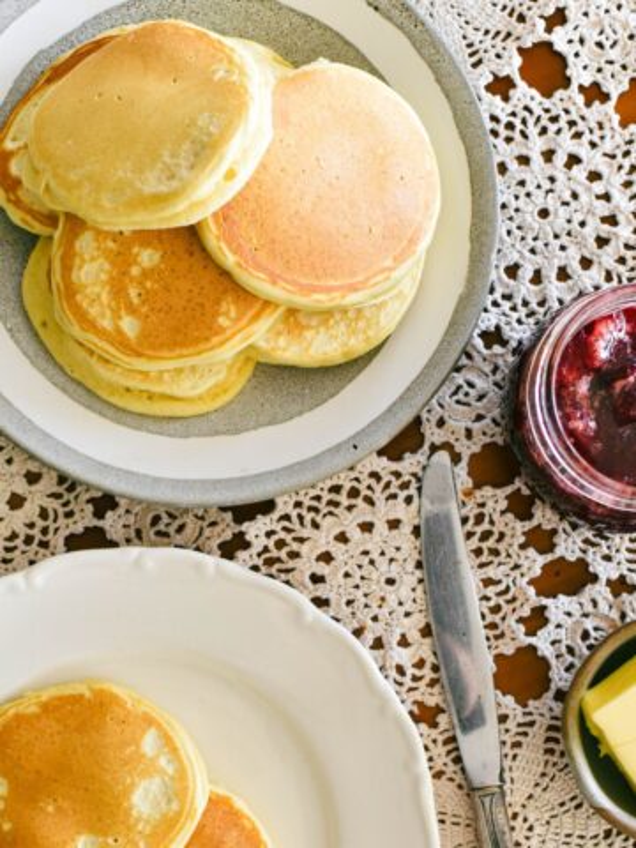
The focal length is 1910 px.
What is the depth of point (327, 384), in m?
0.77
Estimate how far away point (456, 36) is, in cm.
81.0
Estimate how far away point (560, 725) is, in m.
0.80
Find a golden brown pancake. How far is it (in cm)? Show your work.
Pixel: (151, 128)
Edges: (27, 184), (271, 75)
Apparent span = √((271 − 27)² + (184 − 75)²) = 267 px
Real span ≈ 9.9 cm
Depth = focal length × real span ÷ apparent span = 1910 × 9.9 ÷ 267 = 70.8 cm
